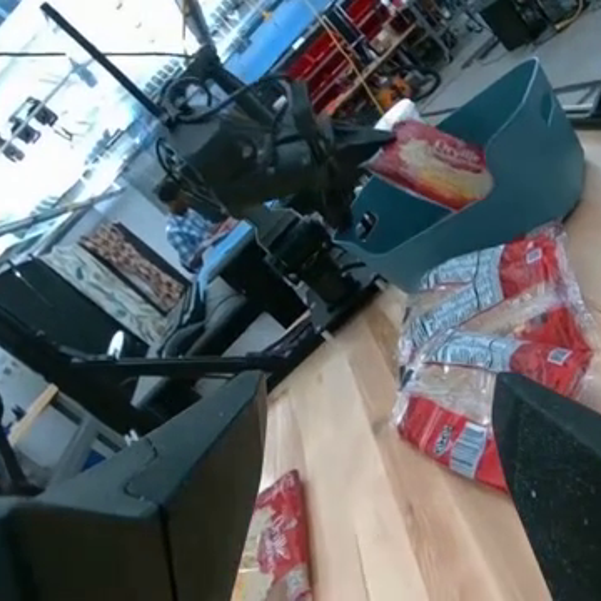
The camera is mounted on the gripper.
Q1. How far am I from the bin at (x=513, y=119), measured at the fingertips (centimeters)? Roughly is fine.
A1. Roughly 45 centimeters.

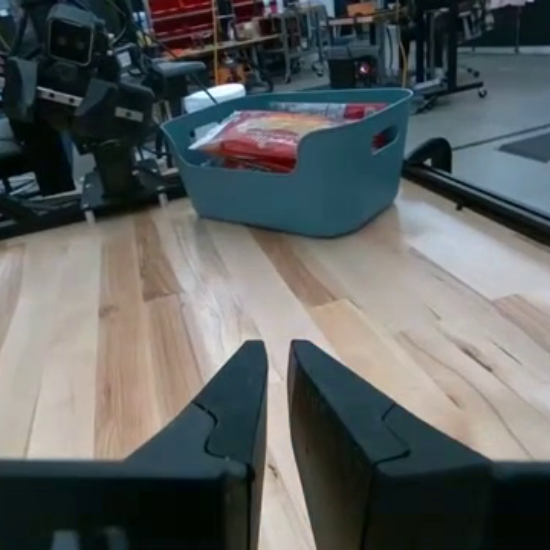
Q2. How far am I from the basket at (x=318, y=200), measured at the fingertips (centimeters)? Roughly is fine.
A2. Roughly 42 centimeters.

